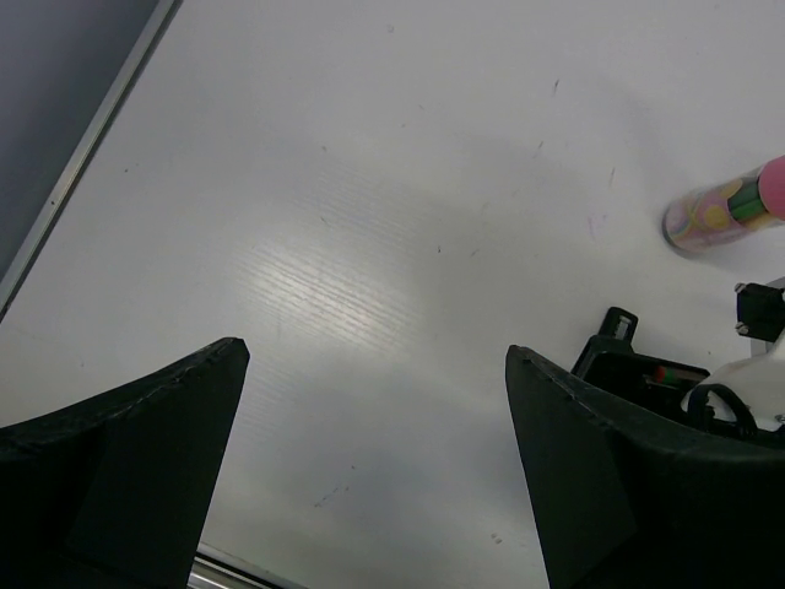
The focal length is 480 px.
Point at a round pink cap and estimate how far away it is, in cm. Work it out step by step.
Location: (773, 174)
Endpoints: (771, 161), (771, 212)
Apparent size = 212 - 161 = 51 px
Physical size: about 3.1 cm
Depth = focal length * physical size / apparent size = 480 * 3.1 / 51 = 29.2 cm
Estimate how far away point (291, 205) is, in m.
0.36
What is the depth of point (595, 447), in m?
0.08
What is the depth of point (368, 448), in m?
0.35
